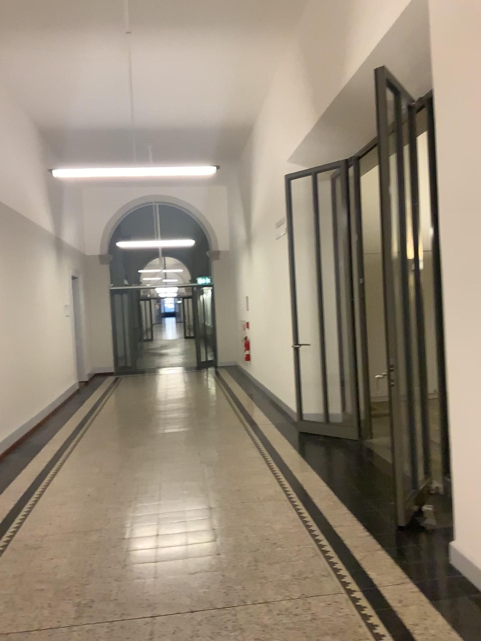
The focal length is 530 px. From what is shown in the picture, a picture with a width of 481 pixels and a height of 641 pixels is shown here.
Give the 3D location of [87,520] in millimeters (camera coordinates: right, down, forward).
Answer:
(-1135, 1551, 3984)

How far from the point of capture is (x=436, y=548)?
3.24 meters

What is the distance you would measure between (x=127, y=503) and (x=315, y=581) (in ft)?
6.13

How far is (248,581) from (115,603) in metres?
0.73

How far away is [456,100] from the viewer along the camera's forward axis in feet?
9.05

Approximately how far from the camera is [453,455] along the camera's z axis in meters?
3.03

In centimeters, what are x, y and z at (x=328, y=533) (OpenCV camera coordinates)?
(59, 146, 354)

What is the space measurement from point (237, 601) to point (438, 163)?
2.59 meters

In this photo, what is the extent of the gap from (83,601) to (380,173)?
123 inches

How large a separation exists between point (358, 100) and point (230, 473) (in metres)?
3.50

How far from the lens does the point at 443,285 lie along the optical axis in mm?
3008

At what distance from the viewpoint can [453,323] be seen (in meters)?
2.97

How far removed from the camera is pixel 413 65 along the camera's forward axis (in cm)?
387

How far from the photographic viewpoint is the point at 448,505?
10.3ft

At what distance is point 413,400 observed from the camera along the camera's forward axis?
3.94m

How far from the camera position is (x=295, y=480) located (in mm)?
4566

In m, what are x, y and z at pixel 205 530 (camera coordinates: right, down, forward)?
(-0.23, 1.50, 3.67)
